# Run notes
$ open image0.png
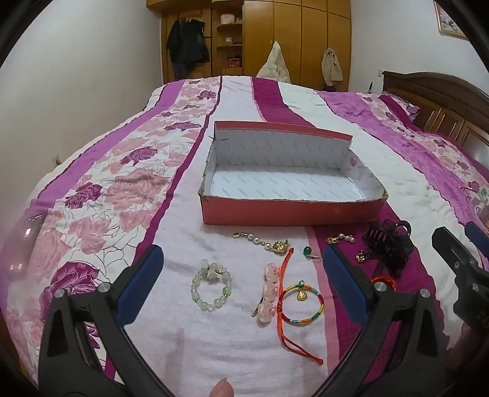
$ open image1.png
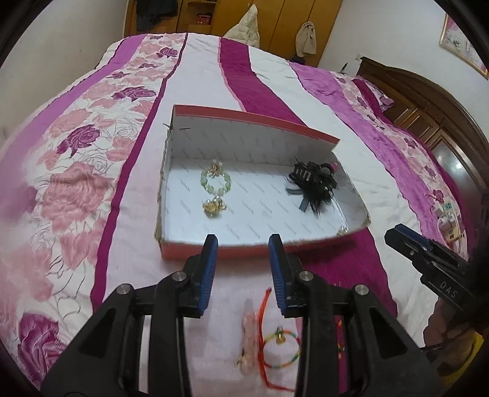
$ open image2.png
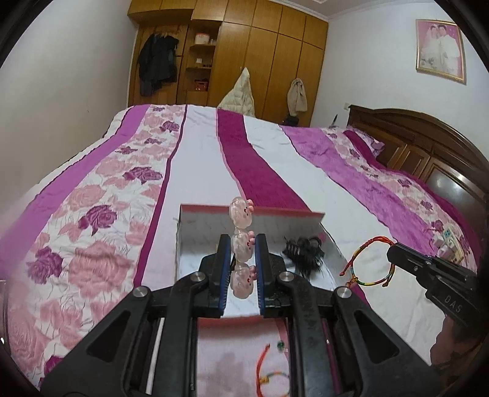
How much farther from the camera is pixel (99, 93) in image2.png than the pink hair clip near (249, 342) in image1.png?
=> 141.4 cm
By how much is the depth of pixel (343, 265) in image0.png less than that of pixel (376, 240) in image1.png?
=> 18.3 cm
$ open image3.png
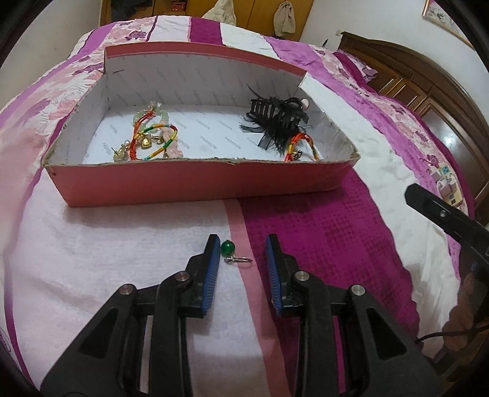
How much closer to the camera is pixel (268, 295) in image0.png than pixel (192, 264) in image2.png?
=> 12.3 cm
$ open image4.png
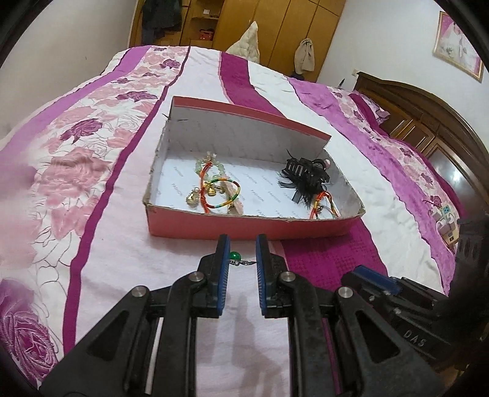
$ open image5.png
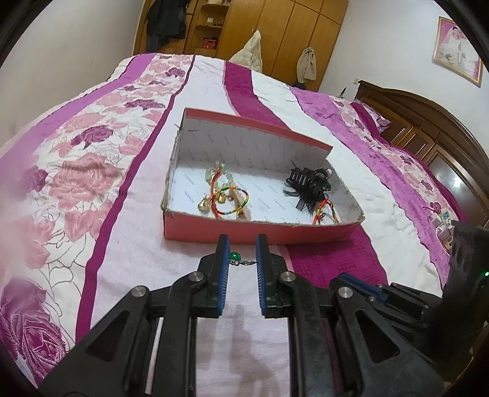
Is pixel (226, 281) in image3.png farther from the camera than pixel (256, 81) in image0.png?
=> No
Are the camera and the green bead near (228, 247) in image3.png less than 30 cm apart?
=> Yes
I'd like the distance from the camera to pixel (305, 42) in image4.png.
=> About 182.8 cm
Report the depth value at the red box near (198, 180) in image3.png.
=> About 11.6 cm
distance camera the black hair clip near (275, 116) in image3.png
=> About 20.8 cm
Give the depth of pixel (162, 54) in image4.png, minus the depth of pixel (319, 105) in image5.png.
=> -29.9 cm
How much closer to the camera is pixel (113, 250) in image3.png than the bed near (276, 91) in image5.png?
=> 91.0 cm
